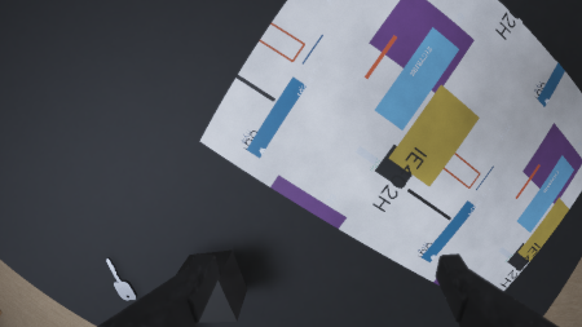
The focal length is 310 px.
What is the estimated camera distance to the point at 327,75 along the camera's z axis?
7.60 inches

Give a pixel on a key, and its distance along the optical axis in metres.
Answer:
[122, 284], 0.259 metres

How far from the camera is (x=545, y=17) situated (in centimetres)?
16.0

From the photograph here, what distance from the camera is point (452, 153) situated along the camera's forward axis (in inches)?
7.78

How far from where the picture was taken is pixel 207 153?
0.709 ft

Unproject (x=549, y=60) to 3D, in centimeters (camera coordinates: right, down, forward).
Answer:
(19.5, -8.1, 16.8)

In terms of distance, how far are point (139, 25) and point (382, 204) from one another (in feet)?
0.733

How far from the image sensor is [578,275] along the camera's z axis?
96.7 cm

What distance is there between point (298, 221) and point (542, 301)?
0.280 metres

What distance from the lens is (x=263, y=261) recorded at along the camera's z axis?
0.774 feet

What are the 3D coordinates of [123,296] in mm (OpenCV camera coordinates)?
(-173, 132, 263)

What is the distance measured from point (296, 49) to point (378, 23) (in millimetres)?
56

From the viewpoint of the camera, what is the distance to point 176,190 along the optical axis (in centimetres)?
22.7

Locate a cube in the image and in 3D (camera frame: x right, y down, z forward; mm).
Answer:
(225, 290), at (-48, 89, 205)

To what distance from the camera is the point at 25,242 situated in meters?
0.272

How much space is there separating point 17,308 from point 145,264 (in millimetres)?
2415
